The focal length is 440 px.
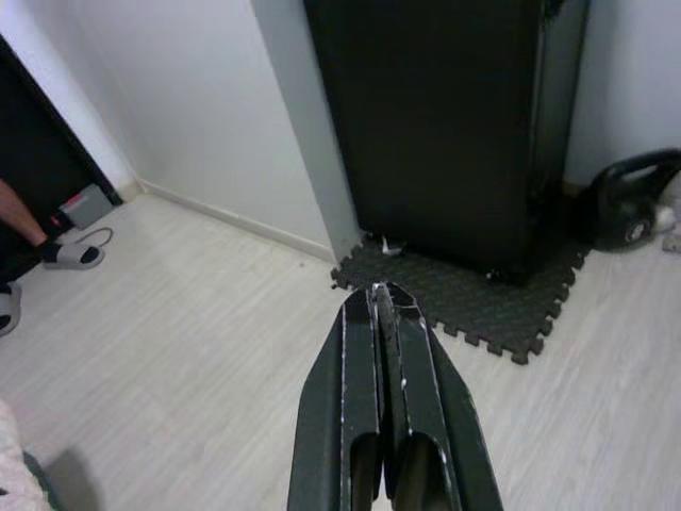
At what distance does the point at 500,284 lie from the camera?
1.03 m

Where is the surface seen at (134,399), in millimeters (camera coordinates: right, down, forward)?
(-518, 353, 1063)

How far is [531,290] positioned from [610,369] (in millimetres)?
229

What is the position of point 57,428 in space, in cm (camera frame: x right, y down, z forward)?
(-69.9, 41.9, 105.1)

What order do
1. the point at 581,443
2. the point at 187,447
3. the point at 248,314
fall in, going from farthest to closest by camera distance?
1. the point at 248,314
2. the point at 187,447
3. the point at 581,443

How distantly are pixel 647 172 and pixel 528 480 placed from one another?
70.6cm

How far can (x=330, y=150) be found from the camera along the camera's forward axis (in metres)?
1.04

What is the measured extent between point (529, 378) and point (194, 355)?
0.80 metres

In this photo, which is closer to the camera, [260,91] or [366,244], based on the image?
[260,91]

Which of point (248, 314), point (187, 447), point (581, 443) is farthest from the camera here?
point (248, 314)

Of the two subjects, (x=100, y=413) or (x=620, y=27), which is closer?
(x=620, y=27)

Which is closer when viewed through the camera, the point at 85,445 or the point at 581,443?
the point at 581,443

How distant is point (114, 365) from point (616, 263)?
1.30m

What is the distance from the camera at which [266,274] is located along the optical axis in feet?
4.21

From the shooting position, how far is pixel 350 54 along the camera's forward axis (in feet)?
2.83

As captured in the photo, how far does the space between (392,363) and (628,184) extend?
109.4 centimetres

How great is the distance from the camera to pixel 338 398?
0.07m

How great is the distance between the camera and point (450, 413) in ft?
0.22

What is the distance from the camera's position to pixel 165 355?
1147 millimetres

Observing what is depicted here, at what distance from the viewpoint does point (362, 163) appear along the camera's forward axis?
1.04 meters

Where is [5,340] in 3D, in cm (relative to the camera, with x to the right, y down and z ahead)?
(-106.1, 26.3, 135.1)

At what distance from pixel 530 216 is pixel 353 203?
444mm

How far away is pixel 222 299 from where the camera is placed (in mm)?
1251
